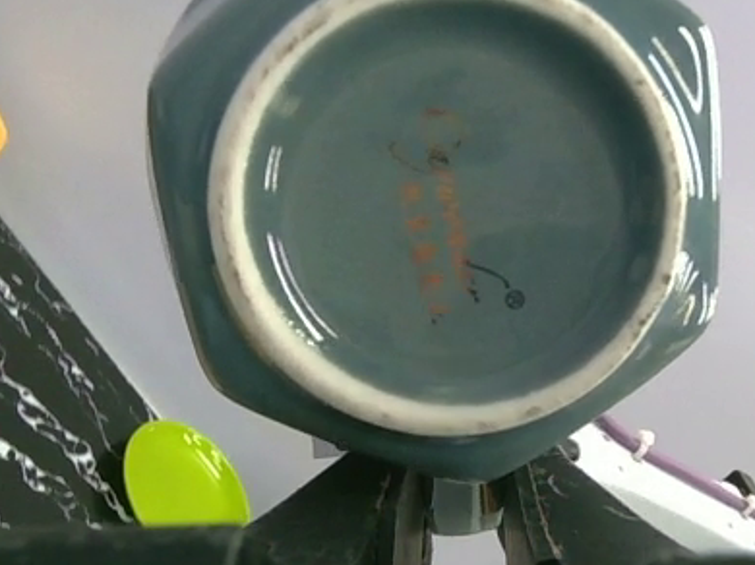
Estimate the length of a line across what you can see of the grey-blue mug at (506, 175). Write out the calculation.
Real size ≈ 6.2 cm
Edges: (151, 175), (719, 175)
Apparent size = 719 − 151 = 568 px
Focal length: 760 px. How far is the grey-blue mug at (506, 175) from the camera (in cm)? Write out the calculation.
Distance from the camera = focal length × real size ÷ apparent size = 760 × 6.2 ÷ 568 = 8.3 cm
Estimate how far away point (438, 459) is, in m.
0.09
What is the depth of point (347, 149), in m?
0.08
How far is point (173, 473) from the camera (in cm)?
68.8
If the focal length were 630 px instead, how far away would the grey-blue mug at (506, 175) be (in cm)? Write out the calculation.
Distance from the camera = focal length × real size ÷ apparent size = 630 × 6.2 ÷ 568 = 6.9 cm
